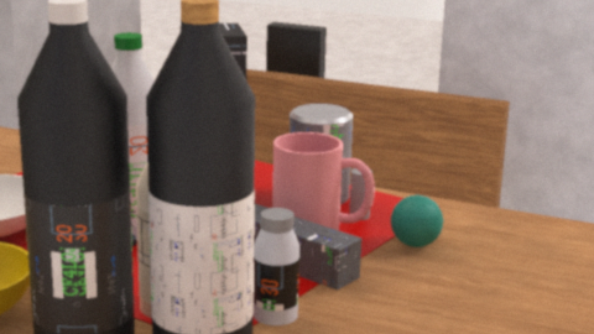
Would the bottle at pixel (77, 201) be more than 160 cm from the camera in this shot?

no

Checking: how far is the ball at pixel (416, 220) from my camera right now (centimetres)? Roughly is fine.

113 cm

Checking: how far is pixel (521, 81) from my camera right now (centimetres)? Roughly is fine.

281 cm

